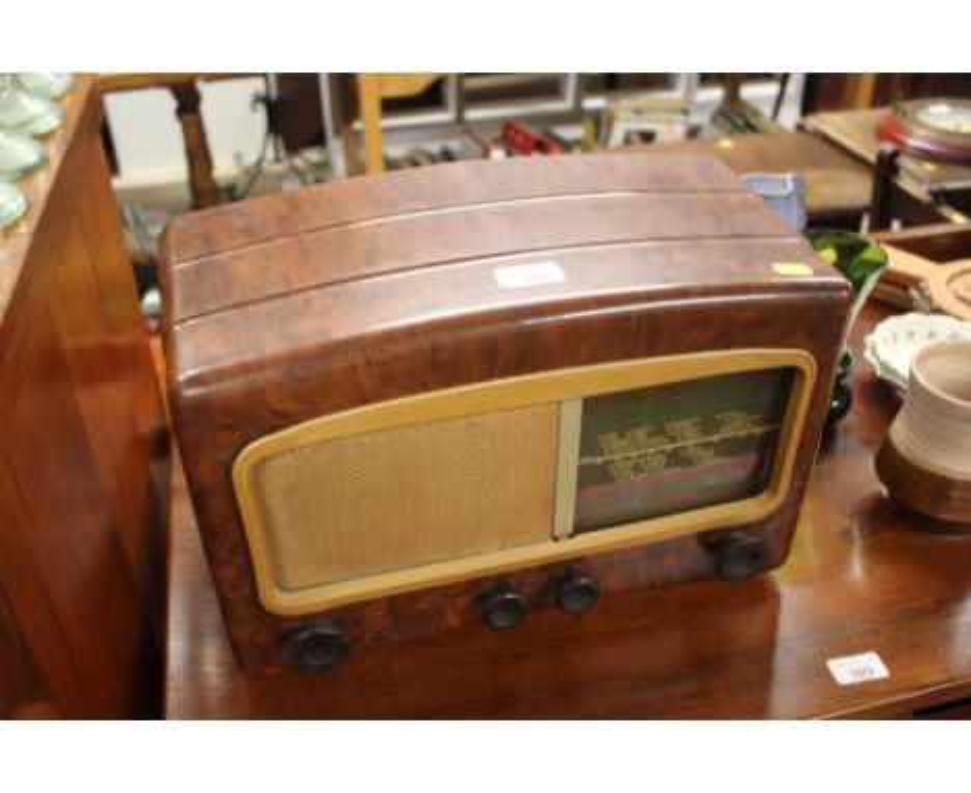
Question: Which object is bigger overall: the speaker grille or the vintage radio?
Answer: vintage radio

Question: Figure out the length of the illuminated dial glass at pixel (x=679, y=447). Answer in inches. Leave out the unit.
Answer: 6.4

